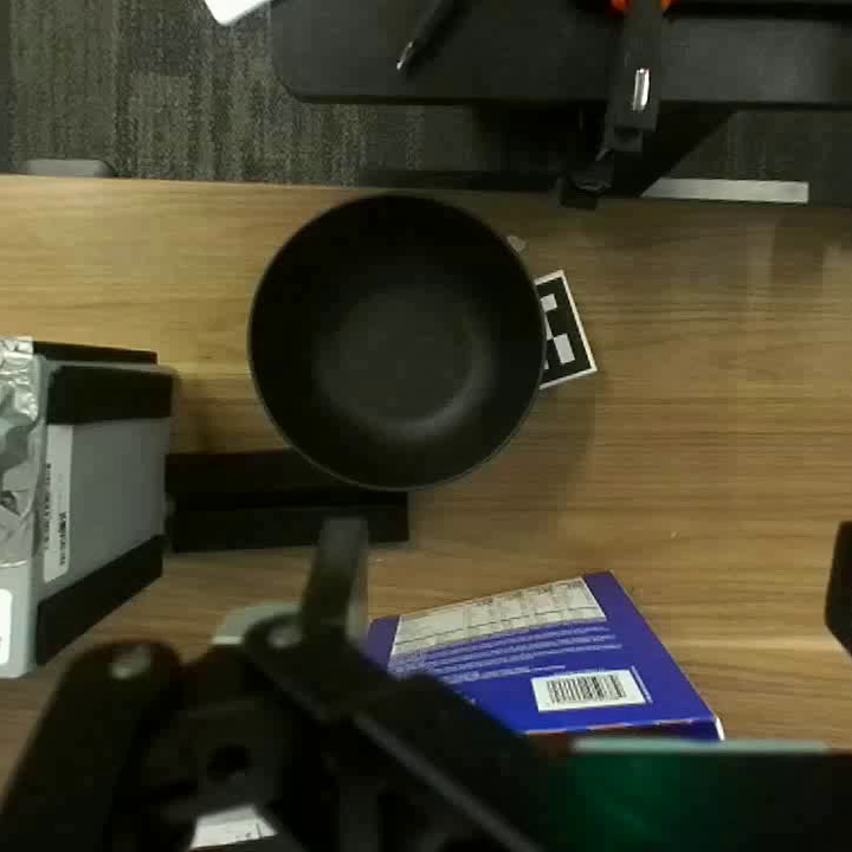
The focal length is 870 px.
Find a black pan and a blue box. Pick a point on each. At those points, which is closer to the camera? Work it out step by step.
Black pan: pixel (394, 311), depth ≈ 56.0 cm
Blue box: pixel (547, 652), depth ≈ 44.8 cm
Comparison: 44.8 < 56.0
Closer to the camera: blue box
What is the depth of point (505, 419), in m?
0.519
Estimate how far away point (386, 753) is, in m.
0.087
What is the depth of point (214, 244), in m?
0.568
